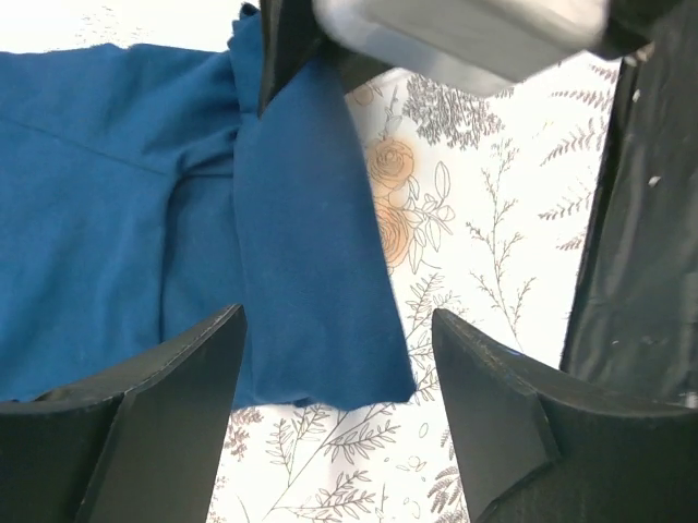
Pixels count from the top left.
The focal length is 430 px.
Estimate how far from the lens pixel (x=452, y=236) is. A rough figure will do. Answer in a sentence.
It's roughly 233 mm from the lens.

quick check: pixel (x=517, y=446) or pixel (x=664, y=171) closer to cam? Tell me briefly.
Pixel (x=517, y=446), I think.

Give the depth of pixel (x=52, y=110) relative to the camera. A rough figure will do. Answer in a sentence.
I'd say 215 mm.

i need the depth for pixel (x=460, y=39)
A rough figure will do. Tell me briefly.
Somewhere near 75 mm.

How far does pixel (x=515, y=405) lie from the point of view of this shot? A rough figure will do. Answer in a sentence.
It's 79 mm away.

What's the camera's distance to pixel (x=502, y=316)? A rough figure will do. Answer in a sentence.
I'd estimate 228 mm.

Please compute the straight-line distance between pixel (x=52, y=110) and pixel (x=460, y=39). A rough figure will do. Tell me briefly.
About 222 mm apart.

